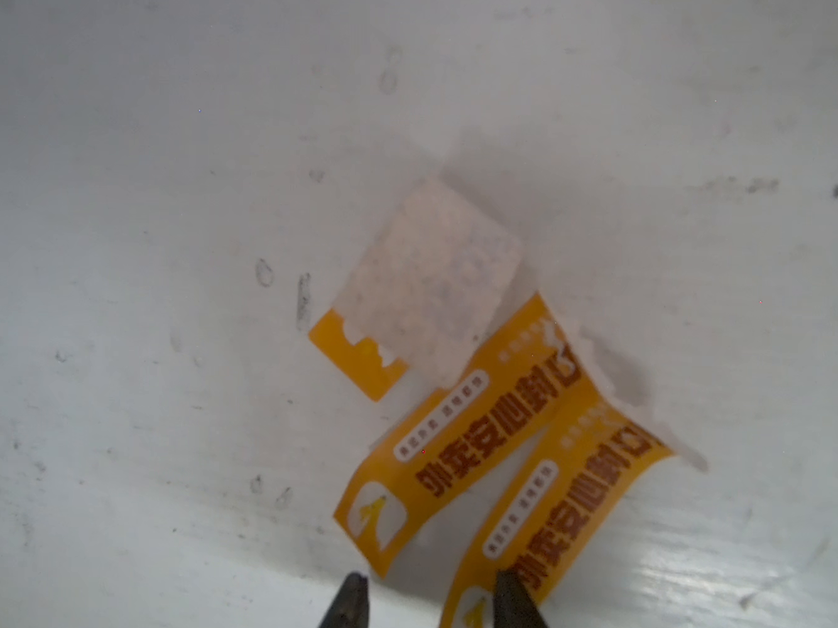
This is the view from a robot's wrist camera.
Q1. left or right of the gripper, the label at (595,451)?
A1. right

Q2. How far away from the viewer does the label at (595,451) sit? Roughly is fine.
A2. roughly 84 millimetres

Q3. Seen from my wrist camera, is the label at (595,451) above or below my line, and how far? Roughly is fine.
A3. 34 millimetres up

